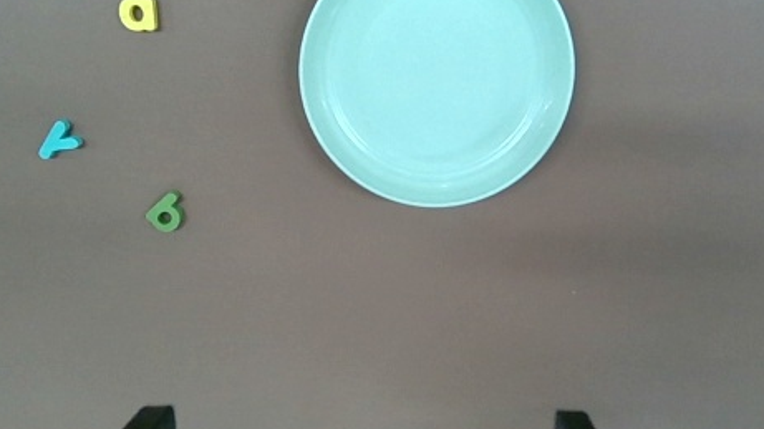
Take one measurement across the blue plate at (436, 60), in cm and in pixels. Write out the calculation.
Physical size ≈ 19.7 cm
Edges: (300, 68), (574, 68)
Size in the image = 574 - 300 = 274 px
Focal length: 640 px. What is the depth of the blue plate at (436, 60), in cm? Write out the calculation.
Depth = focal length · physical size / size in the image = 640 · 19.7 / 274 = 46.0 cm
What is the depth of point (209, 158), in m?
0.506
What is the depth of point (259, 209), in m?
0.519
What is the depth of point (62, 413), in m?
0.582
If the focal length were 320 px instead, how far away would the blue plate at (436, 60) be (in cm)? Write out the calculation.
Depth = focal length · physical size / size in the image = 320 · 19.7 / 274 = 23.0 cm
